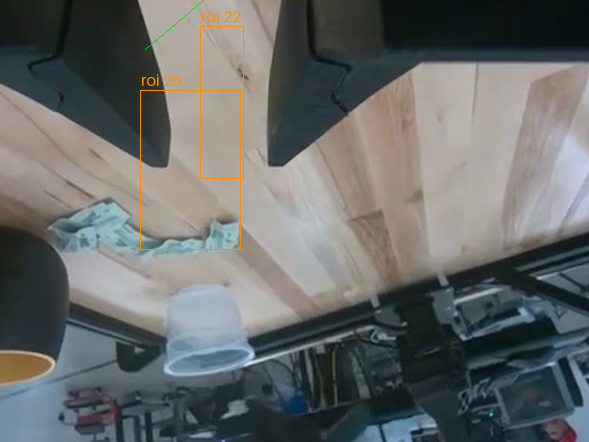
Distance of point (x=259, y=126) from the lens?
0.32 meters.

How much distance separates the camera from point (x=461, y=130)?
0.38 meters.

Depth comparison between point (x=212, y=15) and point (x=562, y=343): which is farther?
Point (x=562, y=343).

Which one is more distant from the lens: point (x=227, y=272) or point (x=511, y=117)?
Point (x=227, y=272).

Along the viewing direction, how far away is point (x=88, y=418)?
3.52 meters.

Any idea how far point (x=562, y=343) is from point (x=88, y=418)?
3.63 meters.

